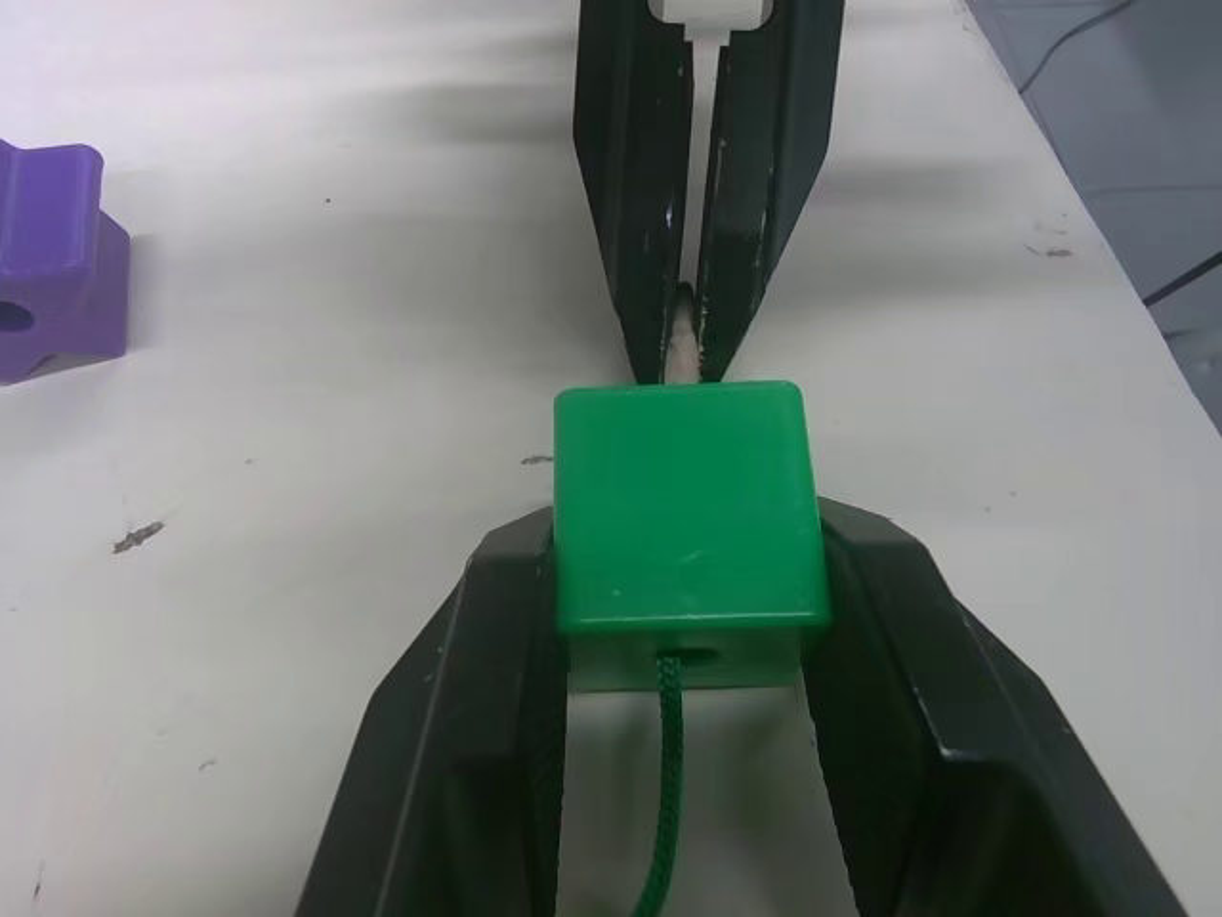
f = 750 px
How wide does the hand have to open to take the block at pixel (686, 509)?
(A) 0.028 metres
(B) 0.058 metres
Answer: (A)
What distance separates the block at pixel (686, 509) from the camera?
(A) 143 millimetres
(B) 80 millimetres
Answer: (B)
